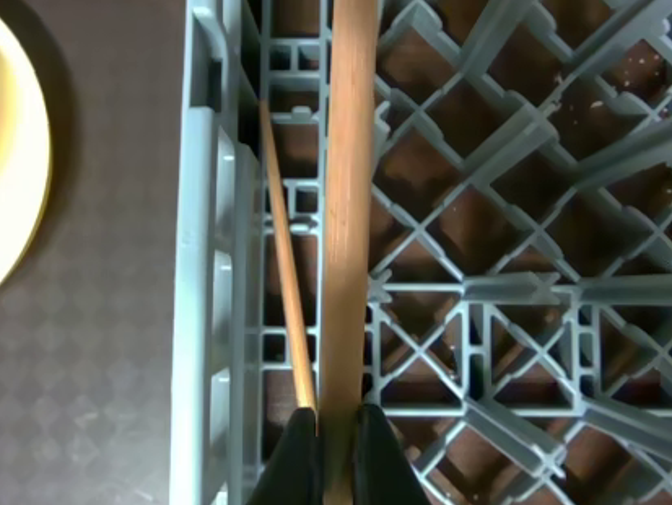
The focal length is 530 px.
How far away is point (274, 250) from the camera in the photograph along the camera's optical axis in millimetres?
244

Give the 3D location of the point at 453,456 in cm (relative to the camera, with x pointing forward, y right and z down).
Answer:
(24.3, 5.4, 9.4)

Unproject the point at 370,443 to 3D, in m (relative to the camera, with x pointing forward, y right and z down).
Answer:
(0.081, 0.005, 0.030)

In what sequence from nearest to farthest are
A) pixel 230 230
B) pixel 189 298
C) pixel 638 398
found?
1. pixel 189 298
2. pixel 230 230
3. pixel 638 398

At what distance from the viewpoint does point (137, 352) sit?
9.74 inches

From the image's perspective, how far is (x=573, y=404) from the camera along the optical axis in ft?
0.770

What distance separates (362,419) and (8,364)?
0.734 ft

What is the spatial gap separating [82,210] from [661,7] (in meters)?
0.256

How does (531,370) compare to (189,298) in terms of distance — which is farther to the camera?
(531,370)

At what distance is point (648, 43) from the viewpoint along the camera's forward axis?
26.0cm

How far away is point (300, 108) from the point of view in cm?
24.5

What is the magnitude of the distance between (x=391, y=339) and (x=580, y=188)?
110mm

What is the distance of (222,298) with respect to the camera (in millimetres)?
180

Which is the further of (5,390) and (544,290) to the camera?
(5,390)

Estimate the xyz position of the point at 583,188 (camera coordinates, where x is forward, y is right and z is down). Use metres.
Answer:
(0.241, 0.112, -0.029)

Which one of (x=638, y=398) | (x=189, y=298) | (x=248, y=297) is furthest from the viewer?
(x=638, y=398)

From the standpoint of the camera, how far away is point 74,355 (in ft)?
0.810

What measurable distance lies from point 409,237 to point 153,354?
0.430 feet

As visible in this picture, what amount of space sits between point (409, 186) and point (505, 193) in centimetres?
4.5

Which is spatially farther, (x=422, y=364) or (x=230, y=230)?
(x=422, y=364)

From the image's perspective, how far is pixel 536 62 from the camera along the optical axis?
0.258m

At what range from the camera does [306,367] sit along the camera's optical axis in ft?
0.744

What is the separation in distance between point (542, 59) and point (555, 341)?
0.135 metres
